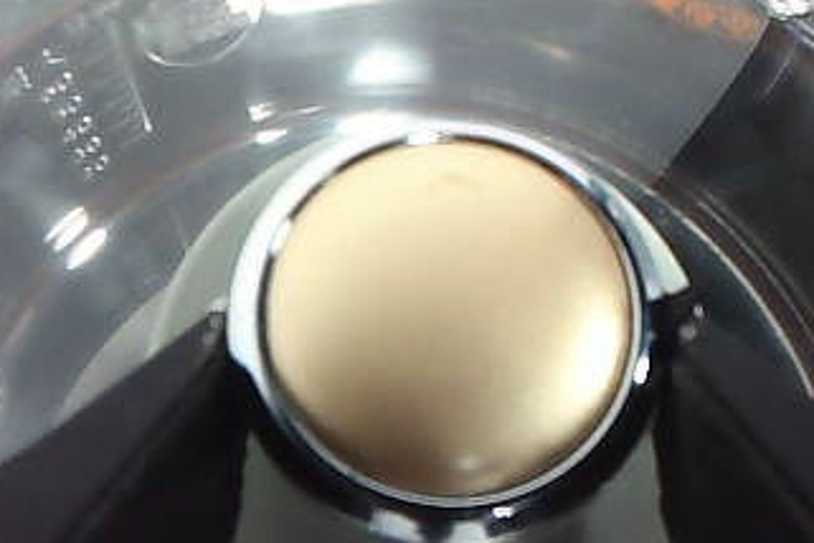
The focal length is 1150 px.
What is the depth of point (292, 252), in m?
0.112
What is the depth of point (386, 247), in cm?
11.2
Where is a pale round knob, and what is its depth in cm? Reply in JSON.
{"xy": [447, 293], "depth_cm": 11.0}
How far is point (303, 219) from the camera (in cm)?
11.4
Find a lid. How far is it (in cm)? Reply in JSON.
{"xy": [8, 166], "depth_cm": 18.5}
